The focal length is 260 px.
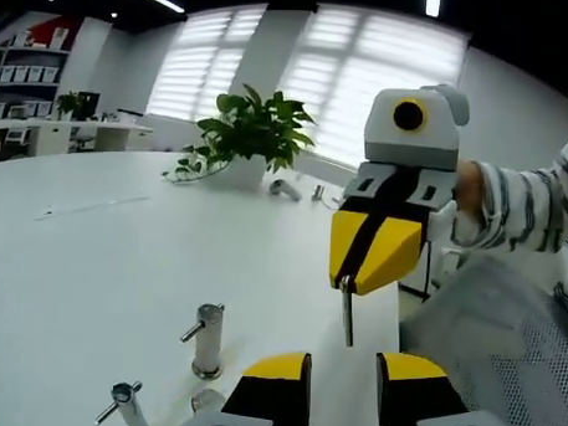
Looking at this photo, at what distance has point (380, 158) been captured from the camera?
0.641ft

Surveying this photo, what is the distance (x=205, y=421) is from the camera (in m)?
0.053

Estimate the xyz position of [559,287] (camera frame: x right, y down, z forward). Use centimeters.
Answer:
(27.0, 6.9, 14.5)

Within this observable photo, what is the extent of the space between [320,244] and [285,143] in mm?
479

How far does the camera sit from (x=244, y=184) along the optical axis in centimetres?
92.3

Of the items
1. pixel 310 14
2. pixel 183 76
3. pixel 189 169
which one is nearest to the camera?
pixel 189 169

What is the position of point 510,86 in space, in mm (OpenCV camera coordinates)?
(2077, -1354, 1639)

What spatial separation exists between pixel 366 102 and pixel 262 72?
1.245 m

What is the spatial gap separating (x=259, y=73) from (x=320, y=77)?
0.740 meters

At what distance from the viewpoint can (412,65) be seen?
82.44 inches

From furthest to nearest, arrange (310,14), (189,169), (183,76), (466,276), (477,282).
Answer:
(183,76)
(310,14)
(189,169)
(466,276)
(477,282)

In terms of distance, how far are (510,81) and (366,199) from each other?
9.403 feet

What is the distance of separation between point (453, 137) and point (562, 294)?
198mm

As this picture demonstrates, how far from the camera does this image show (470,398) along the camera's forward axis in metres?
0.158

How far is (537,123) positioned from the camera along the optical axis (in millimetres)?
1548

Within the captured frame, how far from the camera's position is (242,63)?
2.835 metres

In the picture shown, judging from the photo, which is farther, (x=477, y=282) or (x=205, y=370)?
(x=477, y=282)

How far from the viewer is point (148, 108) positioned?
366.5 cm

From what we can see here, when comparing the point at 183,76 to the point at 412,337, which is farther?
the point at 183,76

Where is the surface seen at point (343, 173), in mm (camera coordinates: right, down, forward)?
(555, -382, 2435)

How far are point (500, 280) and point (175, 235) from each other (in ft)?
1.600

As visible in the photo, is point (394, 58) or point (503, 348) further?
point (394, 58)

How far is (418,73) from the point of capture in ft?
6.830
